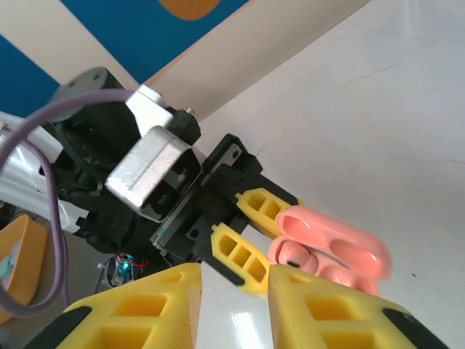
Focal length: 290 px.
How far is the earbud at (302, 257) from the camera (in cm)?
15.6
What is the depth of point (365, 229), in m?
0.350
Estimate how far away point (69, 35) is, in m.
0.544
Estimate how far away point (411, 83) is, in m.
0.433
